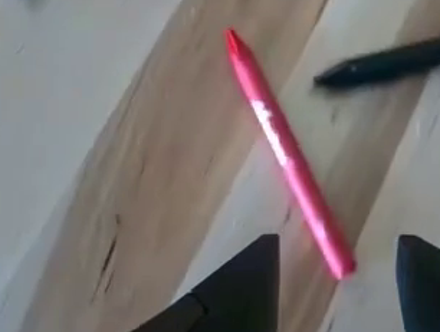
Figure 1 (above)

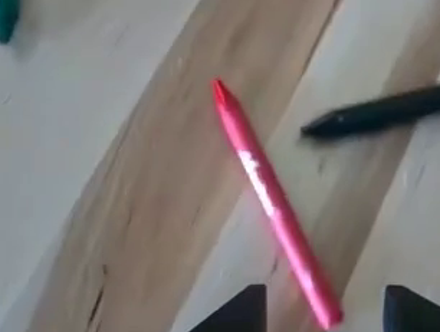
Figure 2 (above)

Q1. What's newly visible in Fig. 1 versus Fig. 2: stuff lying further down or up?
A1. Down.

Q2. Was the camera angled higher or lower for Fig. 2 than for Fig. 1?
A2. Higher.

